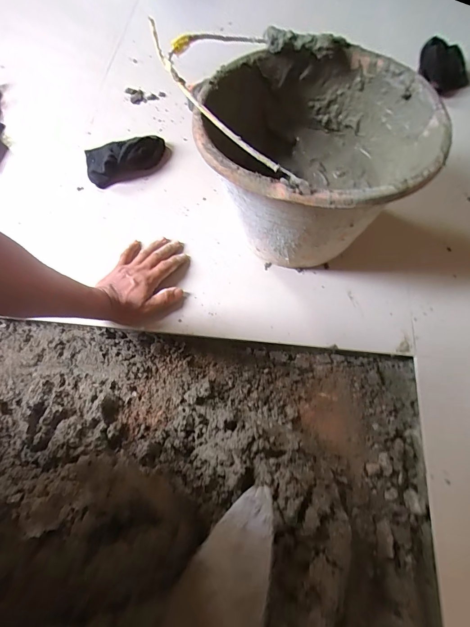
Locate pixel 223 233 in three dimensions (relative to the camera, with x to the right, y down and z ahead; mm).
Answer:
(-19, -132, 551)

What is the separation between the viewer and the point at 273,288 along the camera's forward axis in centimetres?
50.6

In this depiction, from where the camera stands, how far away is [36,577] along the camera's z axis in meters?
0.33

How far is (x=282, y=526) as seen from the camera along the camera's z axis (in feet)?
1.17

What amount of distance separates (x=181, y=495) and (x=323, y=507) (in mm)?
154

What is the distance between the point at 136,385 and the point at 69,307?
14.4 centimetres

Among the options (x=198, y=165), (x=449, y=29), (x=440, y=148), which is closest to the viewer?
(x=440, y=148)

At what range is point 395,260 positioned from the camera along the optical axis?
1.862ft

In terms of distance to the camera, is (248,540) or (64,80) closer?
(248,540)

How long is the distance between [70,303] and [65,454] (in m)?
0.18

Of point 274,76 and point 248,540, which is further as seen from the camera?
point 274,76

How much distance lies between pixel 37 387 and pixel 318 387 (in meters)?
0.40

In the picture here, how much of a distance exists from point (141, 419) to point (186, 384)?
0.251 feet

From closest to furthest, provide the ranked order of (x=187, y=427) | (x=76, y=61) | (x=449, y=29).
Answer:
(x=187, y=427) → (x=449, y=29) → (x=76, y=61)

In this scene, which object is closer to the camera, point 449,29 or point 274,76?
point 274,76

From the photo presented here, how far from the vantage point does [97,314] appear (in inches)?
17.78

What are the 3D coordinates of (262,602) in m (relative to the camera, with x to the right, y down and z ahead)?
(0.023, 0.245, 0.281)

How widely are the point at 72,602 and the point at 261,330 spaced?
36.2 centimetres

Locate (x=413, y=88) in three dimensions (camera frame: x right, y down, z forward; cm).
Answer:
(21.1, -26.5, 39.1)

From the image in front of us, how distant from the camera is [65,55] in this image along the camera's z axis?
83.5cm

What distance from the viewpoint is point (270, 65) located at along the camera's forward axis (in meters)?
0.44

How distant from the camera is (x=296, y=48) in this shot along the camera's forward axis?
42.7 centimetres

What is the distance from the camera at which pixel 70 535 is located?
1.105 ft
